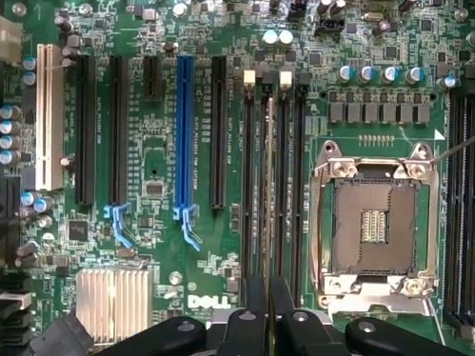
Input: What width must the gripper clear to close on the processor socket? Reply in plain English.
Output: Something like 7.8 cm.
